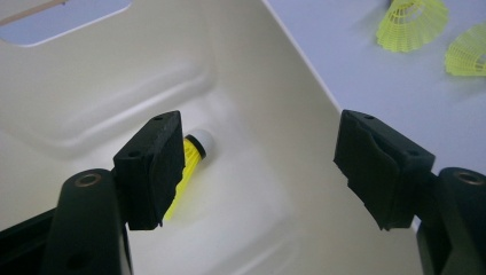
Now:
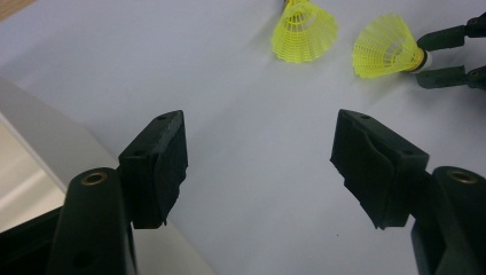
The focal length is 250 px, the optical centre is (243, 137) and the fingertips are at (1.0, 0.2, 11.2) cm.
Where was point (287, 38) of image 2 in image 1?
[388, 28]
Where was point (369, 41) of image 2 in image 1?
[465, 45]
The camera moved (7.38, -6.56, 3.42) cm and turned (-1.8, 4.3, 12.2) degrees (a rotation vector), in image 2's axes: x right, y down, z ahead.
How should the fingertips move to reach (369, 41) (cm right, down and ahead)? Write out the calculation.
Same point in image 1: (465, 45)
Lens distortion: small
Without the rotation = (465, 45) rotated by (1.8, -4.3, -12.2) degrees = (413, 0)
Disparity in x = 413 - 369 = 44 px
Pixels from centre = 413 - 243 = 170 px
Depth = (focal length * move right - pixels from centre * move ahead) / disparity = (250 * 7.38 - 170 * 3.42) / 44 = (1845 - 581.4) / 44 = 1263.6 / 44 = 28.7 cm
Right of the camera: about 14.7 cm
Down from the camera: about -11.1 cm
Offset = (right, down, depth) - fingertips = (14.7, -11.1, 28.7) - (1.0, 0.2, 11.2) = (13.7, -11.3, 17.5) cm
Is that point where the fingertips would close? no
